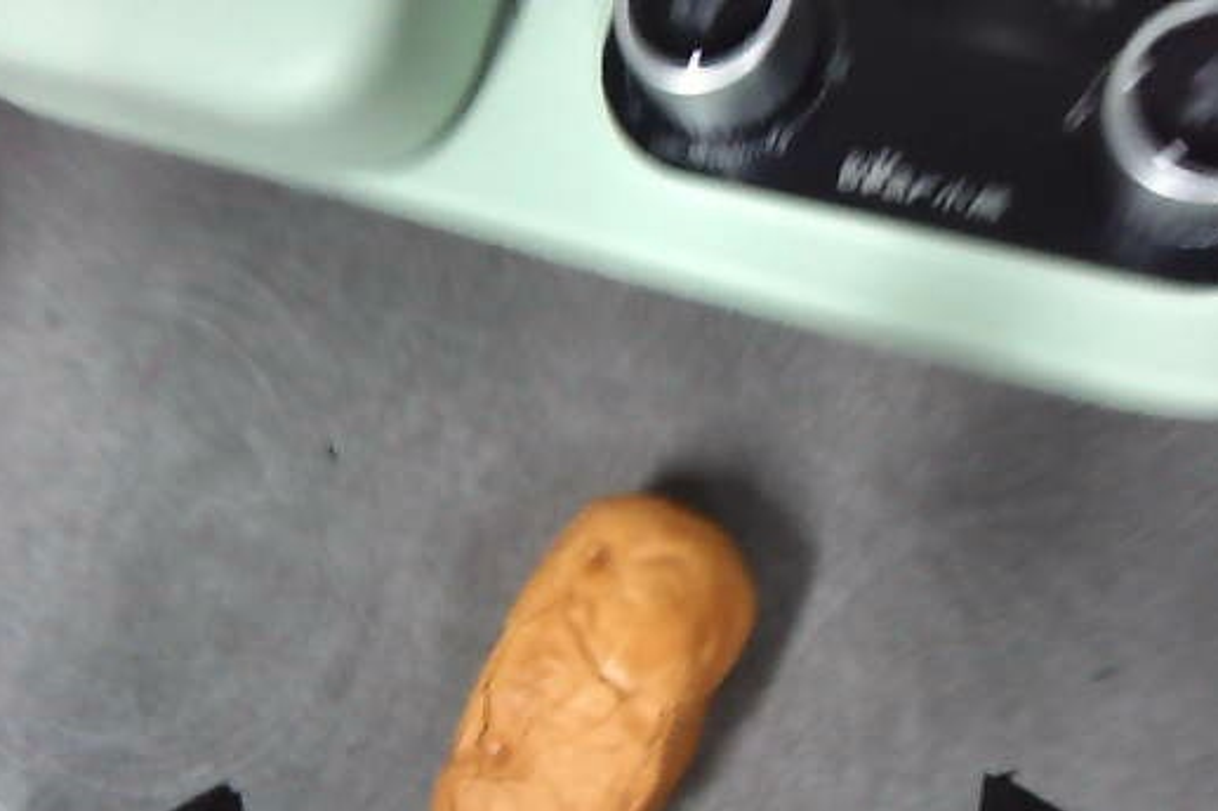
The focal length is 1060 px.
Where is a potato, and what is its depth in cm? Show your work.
Position in the image: (597, 689)
Endpoints: (494, 648), (698, 745)
Apparent size = √((698 - 494)² + (745 - 648)²) = 226 px
Real size ≈ 4.9 cm
Distance = focal length × real size / apparent size = 1060 × 4.9 / 226 = 23.0 cm
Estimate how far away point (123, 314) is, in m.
0.317
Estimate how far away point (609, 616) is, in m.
0.216
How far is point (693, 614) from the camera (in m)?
0.217
